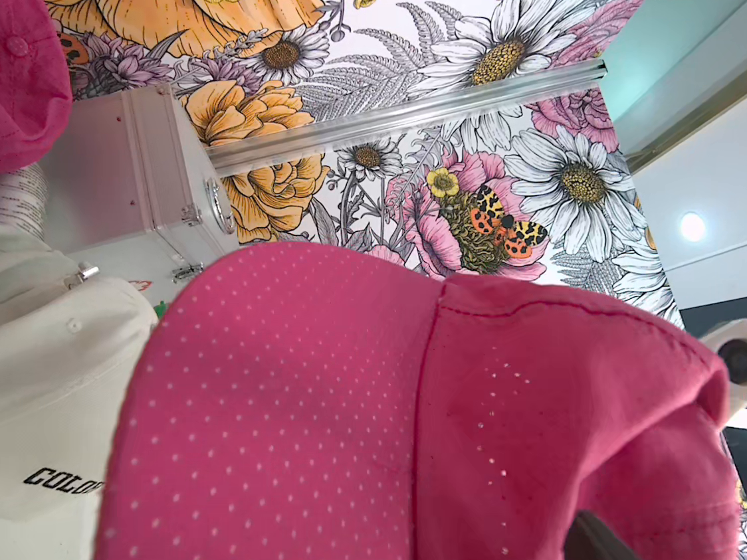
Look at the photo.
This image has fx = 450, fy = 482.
[request] Where would you grab the small bottle @ (2, 196), its left or right side, to pull it in toward the middle of the image?
[reply] right
[request] If the gripper swept sideways toward the small bottle @ (2, 196), which of its sides, right or left, would the gripper reach first, as seen from the camera?
[reply] right
